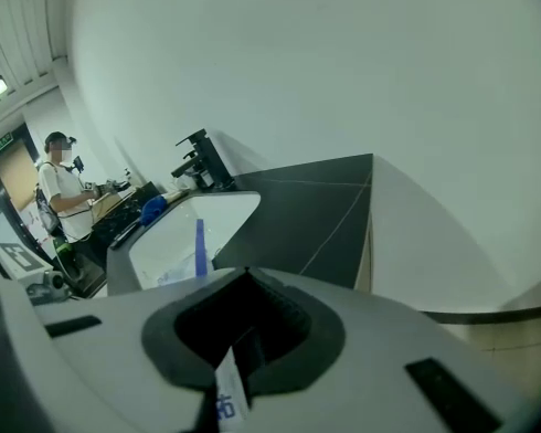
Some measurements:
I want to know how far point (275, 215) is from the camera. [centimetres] roughly 26.6 centimetres
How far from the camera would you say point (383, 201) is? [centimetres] roughly 33.9 centimetres
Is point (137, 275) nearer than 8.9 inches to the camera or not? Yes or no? no
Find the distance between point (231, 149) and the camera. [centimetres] roughly 45.6 centimetres
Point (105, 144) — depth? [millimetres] roughly 1296 millimetres
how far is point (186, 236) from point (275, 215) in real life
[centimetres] roughly 43.9 centimetres
